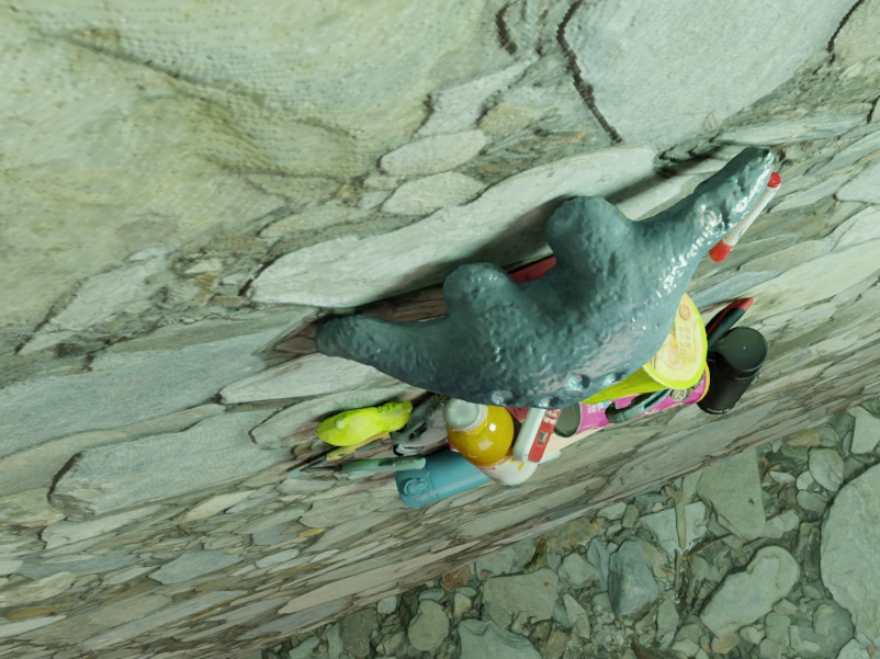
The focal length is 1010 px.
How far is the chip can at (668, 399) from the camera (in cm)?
116.7
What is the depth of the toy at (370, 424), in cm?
101.1
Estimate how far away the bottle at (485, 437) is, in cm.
105.0
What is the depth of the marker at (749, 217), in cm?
85.4
